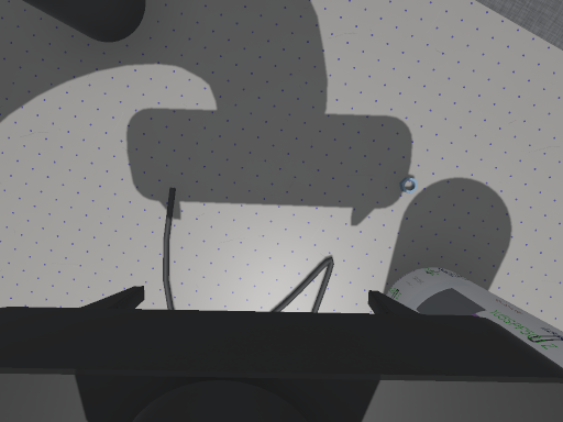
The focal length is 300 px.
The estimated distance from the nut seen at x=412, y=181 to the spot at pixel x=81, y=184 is 8.8 inches.
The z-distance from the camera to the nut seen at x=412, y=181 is 7.8 inches.
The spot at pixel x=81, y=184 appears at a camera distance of 8.1 inches.
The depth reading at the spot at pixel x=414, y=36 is 7.6 inches.
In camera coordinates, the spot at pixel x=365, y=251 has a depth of 8.2 inches.
